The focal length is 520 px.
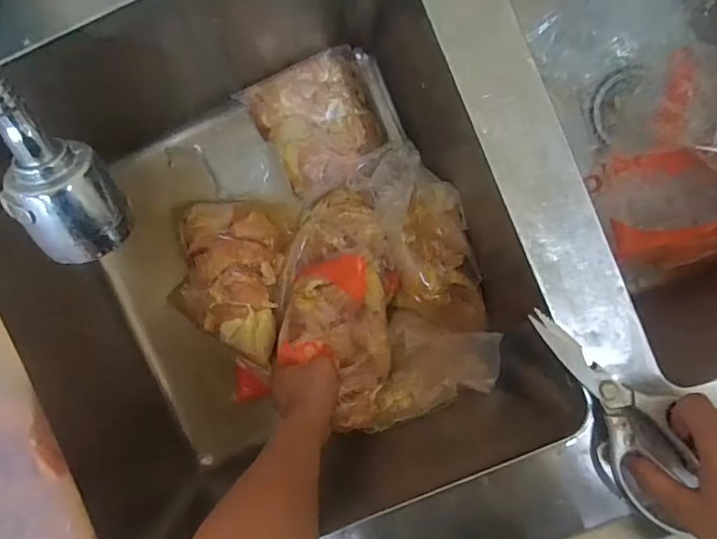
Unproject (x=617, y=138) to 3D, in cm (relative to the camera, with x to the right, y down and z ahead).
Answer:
(33.7, -17.1, 69.6)

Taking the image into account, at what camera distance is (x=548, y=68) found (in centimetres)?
70.9

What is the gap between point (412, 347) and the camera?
25.61 inches

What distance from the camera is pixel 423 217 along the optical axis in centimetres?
61.5

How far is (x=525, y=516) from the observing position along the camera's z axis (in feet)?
1.348

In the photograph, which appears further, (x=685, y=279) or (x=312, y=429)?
(x=685, y=279)

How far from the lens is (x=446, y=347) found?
638 millimetres

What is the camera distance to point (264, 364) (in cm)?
65.2

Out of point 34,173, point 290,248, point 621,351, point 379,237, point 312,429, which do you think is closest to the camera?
point 34,173

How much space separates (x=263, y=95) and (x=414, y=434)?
1.504 feet

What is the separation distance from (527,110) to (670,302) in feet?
1.426

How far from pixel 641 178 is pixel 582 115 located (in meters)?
0.115

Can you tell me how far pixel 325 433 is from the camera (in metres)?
0.521

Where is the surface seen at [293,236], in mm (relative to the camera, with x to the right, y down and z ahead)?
(-86, -44, 676)

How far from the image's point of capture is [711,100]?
0.658 meters

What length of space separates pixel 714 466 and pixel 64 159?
428 millimetres

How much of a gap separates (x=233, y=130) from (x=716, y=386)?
0.589 metres

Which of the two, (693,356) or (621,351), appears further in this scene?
(693,356)

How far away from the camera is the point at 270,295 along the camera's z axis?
66.9cm

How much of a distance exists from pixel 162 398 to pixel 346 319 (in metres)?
0.290

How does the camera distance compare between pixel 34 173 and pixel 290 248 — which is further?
pixel 290 248

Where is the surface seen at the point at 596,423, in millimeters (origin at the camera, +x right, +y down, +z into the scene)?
(188, 122, 413)

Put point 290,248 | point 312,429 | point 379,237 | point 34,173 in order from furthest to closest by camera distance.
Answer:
point 290,248, point 379,237, point 312,429, point 34,173
